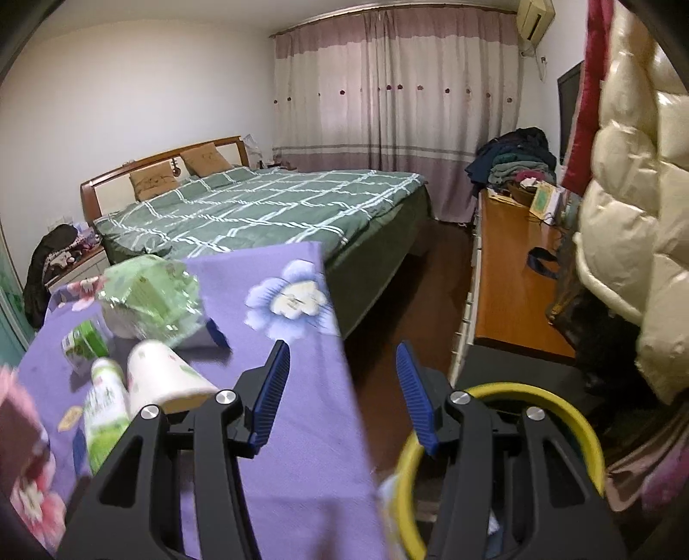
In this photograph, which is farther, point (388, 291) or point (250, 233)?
point (388, 291)

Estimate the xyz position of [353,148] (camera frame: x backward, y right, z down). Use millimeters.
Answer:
(-2743, 133, -1514)

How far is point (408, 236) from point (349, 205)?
0.52 metres

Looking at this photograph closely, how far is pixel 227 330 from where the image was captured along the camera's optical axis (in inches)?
10.80

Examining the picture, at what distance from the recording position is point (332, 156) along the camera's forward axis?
2.89 m

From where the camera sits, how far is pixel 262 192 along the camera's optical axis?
1716 millimetres

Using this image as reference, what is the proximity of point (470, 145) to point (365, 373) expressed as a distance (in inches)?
91.76

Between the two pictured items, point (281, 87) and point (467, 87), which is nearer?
point (467, 87)

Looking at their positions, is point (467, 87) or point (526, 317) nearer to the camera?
point (526, 317)

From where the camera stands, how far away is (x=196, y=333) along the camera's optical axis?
23.2 cm

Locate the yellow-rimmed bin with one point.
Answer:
(576, 426)

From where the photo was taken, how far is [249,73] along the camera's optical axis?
2.35 m

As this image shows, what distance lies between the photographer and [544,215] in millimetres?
1057

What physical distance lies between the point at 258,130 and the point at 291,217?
99.33 inches

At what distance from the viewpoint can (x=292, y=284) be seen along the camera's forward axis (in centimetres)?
32.6

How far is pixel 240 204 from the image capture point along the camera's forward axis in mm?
1472

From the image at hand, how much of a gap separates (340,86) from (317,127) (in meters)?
0.59

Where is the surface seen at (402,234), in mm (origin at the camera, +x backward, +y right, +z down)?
(-1442, 340, -261)
